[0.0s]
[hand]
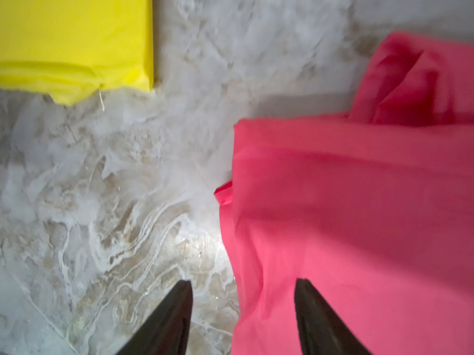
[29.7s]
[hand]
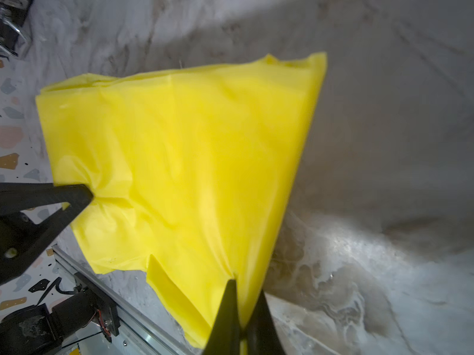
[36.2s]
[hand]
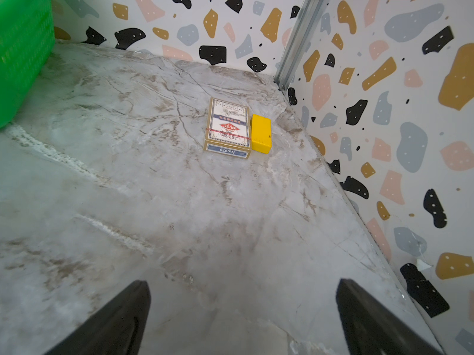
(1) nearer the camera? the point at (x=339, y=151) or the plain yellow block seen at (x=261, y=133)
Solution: the plain yellow block seen at (x=261, y=133)
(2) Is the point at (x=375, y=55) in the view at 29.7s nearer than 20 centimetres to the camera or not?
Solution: yes
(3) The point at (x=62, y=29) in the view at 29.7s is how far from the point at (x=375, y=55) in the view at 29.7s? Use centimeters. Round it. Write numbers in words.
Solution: forty-one centimetres
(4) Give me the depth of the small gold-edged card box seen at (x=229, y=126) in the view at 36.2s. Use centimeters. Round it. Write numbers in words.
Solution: twenty-six centimetres
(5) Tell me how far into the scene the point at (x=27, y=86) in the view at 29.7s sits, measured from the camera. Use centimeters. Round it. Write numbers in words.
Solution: forty-seven centimetres
